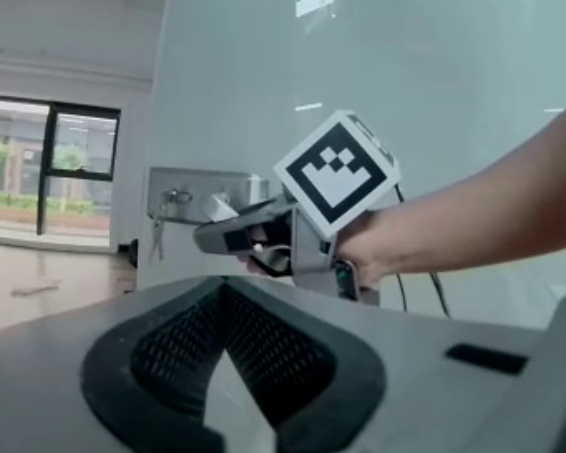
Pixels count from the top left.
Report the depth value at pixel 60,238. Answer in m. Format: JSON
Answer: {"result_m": 2.47}
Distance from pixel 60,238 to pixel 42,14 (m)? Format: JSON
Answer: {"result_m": 2.91}
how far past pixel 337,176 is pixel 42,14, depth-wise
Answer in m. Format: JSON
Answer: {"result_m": 1.14}
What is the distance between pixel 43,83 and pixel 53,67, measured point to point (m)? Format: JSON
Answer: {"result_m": 0.56}
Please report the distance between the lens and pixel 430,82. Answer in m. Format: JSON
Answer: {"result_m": 0.61}
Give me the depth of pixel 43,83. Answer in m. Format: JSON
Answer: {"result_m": 1.77}
